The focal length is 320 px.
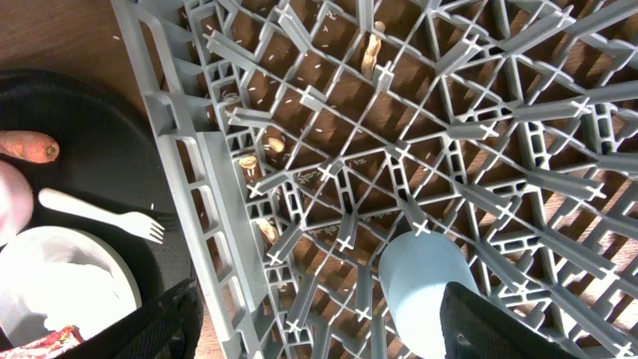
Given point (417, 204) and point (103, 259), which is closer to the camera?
point (417, 204)

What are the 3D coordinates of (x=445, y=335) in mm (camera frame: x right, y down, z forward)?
(37, 44, 91)

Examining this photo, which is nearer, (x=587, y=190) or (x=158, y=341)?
(x=158, y=341)

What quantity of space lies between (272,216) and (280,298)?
0.09m

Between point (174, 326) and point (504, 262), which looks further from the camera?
point (504, 262)

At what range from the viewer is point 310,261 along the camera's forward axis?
32.9 centimetres

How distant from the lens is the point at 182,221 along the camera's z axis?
234 mm

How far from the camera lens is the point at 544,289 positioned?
281 mm

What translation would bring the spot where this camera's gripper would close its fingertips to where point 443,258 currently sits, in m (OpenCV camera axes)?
(0.092, 0.023, 0.139)

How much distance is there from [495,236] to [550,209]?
0.172 ft

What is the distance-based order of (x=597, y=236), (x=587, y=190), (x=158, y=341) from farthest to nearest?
1. (x=597, y=236)
2. (x=587, y=190)
3. (x=158, y=341)

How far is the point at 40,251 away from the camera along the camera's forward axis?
36.6 centimetres

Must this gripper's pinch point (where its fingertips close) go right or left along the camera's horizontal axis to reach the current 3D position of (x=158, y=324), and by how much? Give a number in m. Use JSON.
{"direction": "left", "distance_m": 0.035}

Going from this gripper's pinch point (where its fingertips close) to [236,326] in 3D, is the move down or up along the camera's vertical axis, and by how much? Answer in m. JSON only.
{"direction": "down", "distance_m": 0.084}

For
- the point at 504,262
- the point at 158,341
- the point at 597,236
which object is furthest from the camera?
the point at 597,236

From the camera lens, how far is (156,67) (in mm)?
328

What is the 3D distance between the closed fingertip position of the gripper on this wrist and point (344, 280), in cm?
23.9

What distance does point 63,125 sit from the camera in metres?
0.35

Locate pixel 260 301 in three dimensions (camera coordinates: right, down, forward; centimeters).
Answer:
(-5.2, 11.5, 30.2)

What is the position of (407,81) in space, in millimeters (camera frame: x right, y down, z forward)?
(81, -87, 287)

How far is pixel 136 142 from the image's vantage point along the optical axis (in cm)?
33.7

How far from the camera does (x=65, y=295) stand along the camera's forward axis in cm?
37.7

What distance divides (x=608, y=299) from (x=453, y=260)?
0.17 m

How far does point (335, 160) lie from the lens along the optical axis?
0.29m

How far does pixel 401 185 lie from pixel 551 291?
0.16m

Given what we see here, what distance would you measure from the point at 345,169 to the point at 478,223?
0.13 metres

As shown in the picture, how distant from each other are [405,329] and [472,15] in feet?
0.82
